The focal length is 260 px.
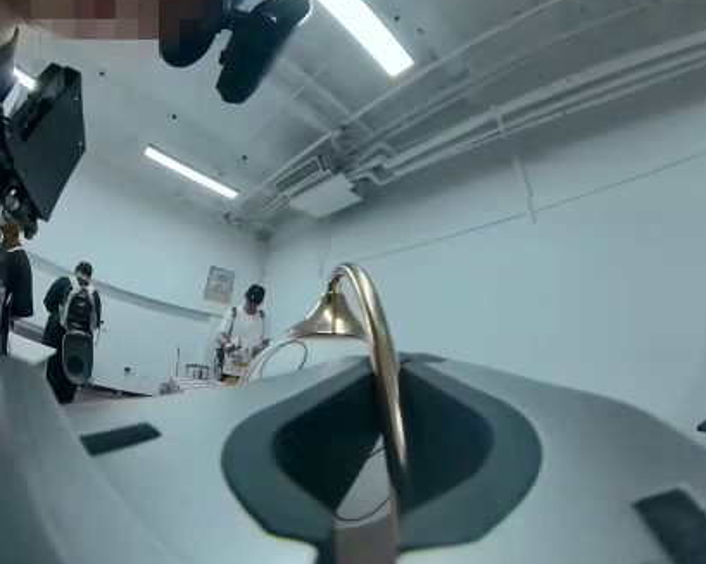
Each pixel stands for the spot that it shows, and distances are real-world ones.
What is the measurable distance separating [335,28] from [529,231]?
2.291 metres

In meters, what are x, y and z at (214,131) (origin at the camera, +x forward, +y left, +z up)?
(2.543, 1.655, 1.629)

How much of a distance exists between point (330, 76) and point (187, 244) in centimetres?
300.3

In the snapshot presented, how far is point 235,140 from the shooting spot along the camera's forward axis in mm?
2679

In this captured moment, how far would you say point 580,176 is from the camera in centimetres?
135.0

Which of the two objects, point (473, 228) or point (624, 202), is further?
point (473, 228)

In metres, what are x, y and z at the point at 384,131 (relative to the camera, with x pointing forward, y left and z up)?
(2.218, -0.274, 1.439)

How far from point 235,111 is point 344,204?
1582 mm

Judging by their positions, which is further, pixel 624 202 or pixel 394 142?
pixel 394 142

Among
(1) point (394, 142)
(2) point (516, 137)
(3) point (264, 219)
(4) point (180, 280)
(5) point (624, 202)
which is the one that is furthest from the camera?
(3) point (264, 219)

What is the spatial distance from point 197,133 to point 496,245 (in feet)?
11.089

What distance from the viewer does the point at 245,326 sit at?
101.56 inches

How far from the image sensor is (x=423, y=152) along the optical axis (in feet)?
6.488

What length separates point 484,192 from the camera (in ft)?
6.325

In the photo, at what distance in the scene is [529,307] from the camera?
5.126ft

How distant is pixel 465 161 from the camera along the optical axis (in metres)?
2.109

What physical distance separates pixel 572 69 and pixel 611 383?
8.213ft

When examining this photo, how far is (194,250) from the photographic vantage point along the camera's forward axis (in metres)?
3.594

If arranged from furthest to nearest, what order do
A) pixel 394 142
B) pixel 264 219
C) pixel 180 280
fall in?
pixel 264 219, pixel 180 280, pixel 394 142

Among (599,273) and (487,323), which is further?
(487,323)

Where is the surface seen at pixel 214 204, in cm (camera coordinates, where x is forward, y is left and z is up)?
(365.7, 211.7, 108.4)

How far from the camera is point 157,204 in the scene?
321.9 centimetres

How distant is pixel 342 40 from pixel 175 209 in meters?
3.219
